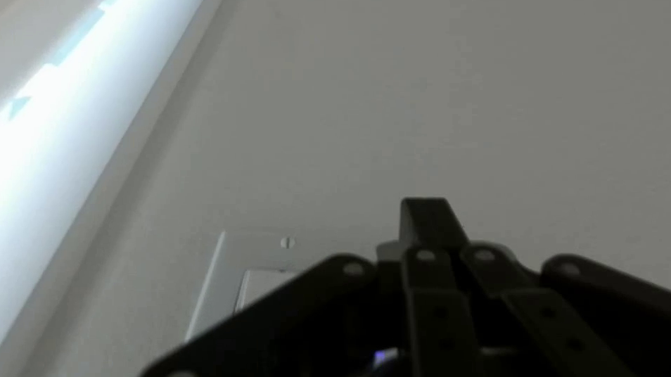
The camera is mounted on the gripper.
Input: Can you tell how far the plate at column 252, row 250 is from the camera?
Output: 257 millimetres or so.
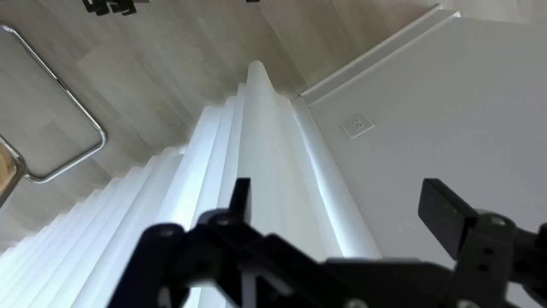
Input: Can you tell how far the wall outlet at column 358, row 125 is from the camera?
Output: 831 millimetres or so.
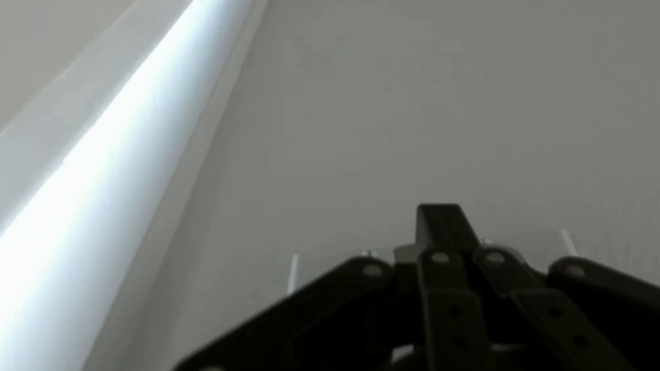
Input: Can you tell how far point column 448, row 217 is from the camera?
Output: 153 millimetres or so.
